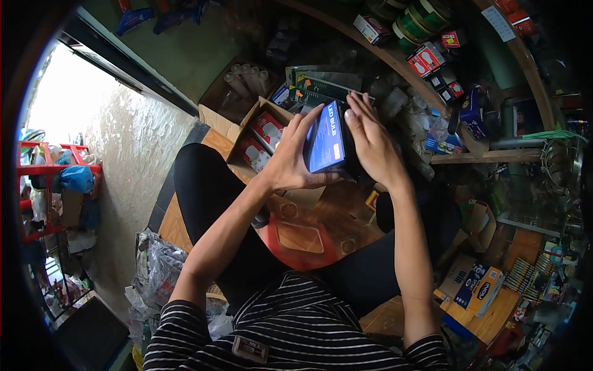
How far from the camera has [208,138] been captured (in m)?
0.859

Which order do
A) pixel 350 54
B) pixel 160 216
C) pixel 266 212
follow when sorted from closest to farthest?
pixel 350 54 → pixel 266 212 → pixel 160 216

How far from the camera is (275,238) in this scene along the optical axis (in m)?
0.635

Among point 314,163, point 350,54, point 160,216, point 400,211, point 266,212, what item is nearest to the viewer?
point 400,211

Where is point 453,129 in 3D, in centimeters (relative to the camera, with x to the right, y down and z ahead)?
(44.5, -18.5, 43.0)

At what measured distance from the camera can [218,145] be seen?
877 millimetres

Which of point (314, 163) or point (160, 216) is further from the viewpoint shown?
point (160, 216)

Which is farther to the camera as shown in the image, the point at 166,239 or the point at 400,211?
the point at 166,239

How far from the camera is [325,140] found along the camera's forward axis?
0.952 feet

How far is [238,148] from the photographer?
2.039 feet

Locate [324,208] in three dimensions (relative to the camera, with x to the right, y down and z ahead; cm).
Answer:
(9.2, 9.5, 99.7)

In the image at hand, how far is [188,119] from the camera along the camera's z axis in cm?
88.7

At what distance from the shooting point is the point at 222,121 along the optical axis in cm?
68.3

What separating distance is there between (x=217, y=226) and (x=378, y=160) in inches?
11.15

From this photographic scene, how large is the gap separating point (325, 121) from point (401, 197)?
0.167 metres

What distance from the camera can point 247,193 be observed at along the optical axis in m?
0.326

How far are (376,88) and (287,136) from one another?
2.014 ft

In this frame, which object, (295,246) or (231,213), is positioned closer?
(231,213)

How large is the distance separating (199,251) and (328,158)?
0.273 m

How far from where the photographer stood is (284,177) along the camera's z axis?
1.052 ft

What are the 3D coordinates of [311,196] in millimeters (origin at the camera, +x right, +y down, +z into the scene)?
(16, 21, 718)

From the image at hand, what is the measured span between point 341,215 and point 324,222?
3.75 inches

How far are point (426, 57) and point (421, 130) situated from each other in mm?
468
